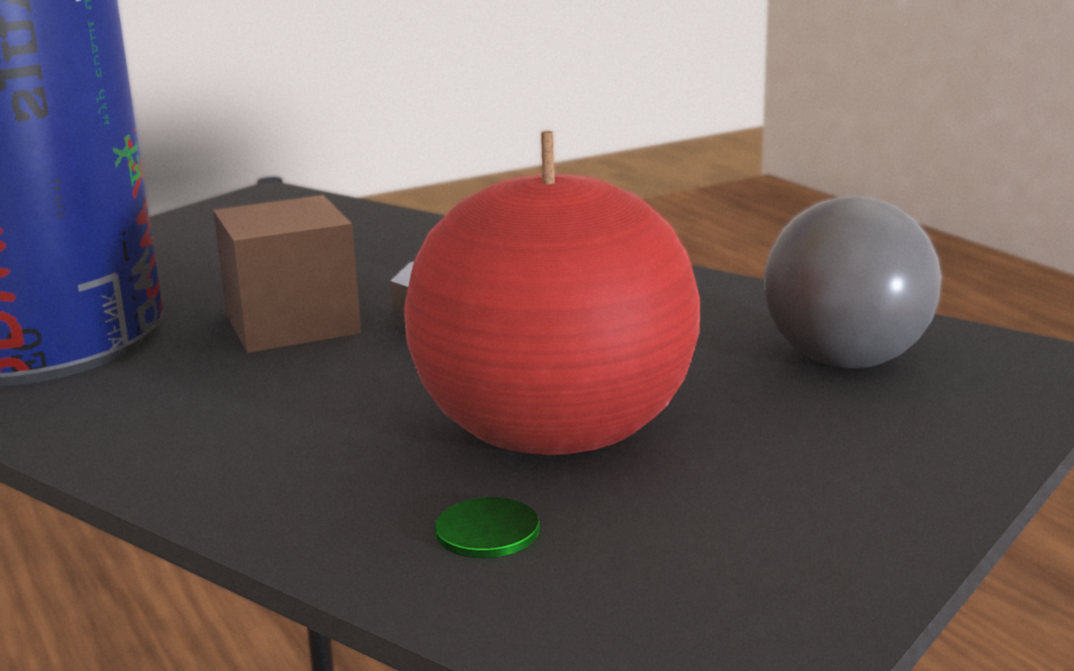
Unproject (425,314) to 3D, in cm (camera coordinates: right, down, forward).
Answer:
(-2.1, -0.4, 25.5)

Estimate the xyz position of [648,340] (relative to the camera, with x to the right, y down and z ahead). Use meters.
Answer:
(0.021, 0.001, 0.249)

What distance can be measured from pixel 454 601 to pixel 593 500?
0.042m

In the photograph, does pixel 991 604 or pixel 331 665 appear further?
pixel 991 604

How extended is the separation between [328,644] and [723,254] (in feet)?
2.282

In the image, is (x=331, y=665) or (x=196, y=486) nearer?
(x=196, y=486)

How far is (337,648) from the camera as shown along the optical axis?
2.105 ft

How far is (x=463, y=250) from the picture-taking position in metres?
0.251

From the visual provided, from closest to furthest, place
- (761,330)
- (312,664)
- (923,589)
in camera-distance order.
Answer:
(923,589), (761,330), (312,664)

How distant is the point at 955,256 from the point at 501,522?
984mm

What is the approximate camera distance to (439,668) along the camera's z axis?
209mm

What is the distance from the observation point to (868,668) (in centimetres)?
20.5

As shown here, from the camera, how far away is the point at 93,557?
0.727 meters

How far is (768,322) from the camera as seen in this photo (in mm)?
339

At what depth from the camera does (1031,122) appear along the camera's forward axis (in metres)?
1.103

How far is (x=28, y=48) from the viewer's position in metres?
0.290

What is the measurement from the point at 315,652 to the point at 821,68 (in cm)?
93.2
